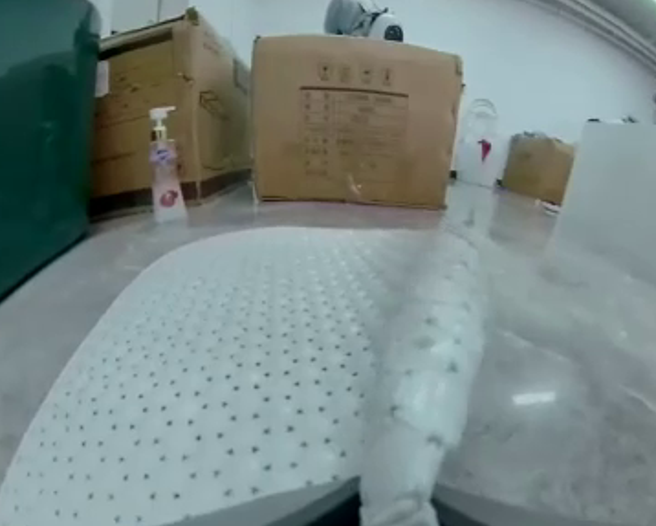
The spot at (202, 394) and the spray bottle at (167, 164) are 610 mm apart.
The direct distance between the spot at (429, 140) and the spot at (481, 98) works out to 2797 mm.
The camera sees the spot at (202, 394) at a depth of 157 mm.
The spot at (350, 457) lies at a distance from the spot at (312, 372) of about 68 mm.
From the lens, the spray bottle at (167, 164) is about 607 mm away.
